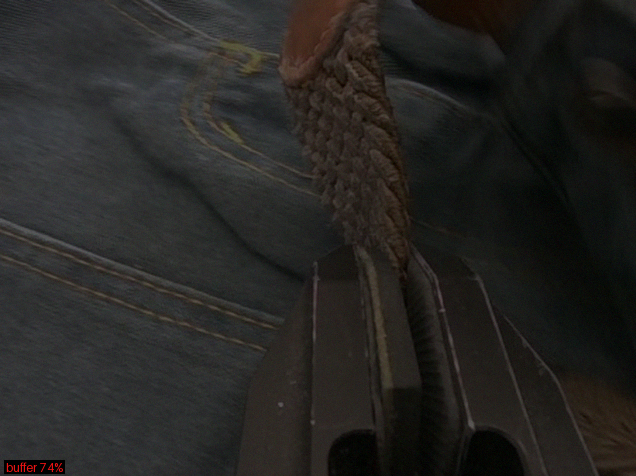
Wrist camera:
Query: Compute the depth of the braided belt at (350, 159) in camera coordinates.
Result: 91 millimeters
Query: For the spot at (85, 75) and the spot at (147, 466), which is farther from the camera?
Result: the spot at (85, 75)
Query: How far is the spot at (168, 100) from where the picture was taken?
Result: 166 millimeters
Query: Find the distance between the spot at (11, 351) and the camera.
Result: 130 millimeters
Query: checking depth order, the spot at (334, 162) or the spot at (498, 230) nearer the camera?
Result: the spot at (334, 162)
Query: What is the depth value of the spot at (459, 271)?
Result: 73 millimeters
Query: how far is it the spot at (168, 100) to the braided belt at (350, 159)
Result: 93 millimeters
